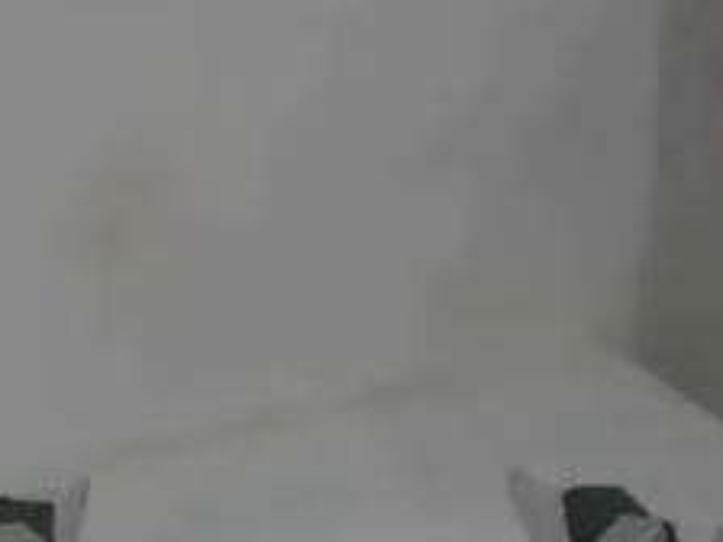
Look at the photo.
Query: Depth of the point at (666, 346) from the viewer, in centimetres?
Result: That's 70.6 cm.
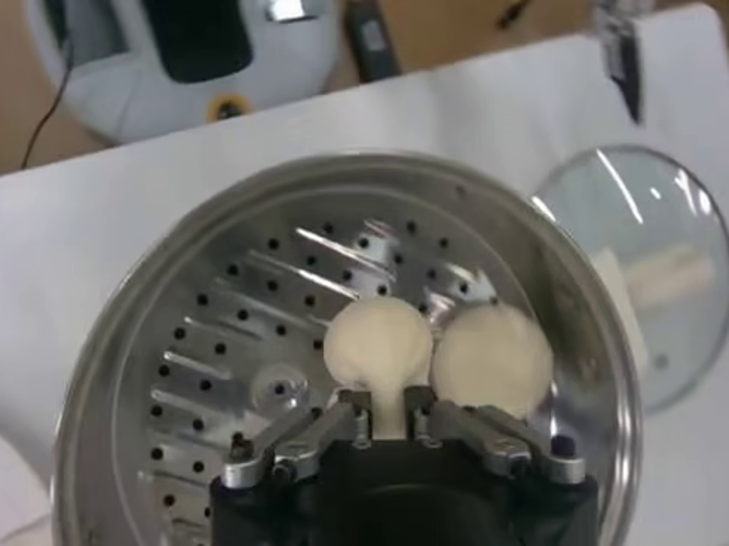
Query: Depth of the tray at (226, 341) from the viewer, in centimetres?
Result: That's 29.3 cm.
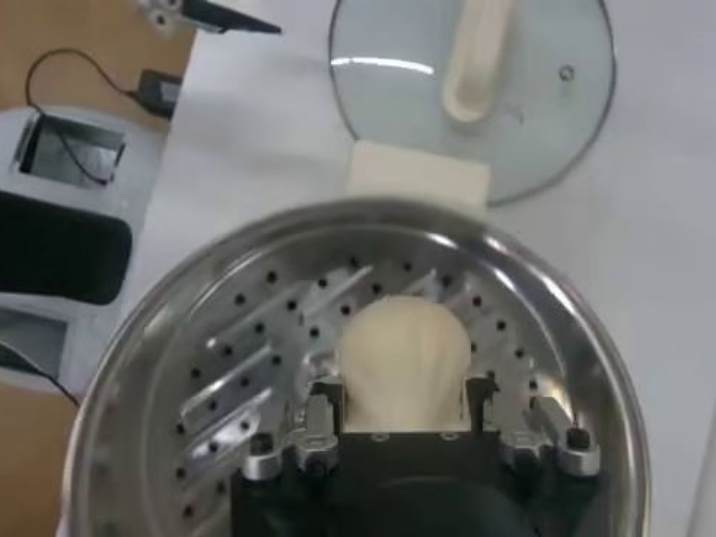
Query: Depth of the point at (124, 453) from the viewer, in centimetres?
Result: That's 27.5 cm.
